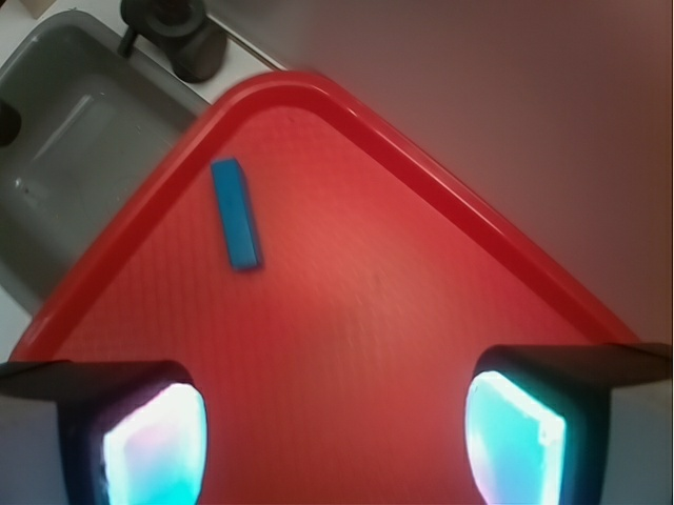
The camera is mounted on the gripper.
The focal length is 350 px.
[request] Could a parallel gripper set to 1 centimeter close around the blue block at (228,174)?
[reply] no
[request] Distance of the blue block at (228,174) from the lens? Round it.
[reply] It's about 23 centimeters away.
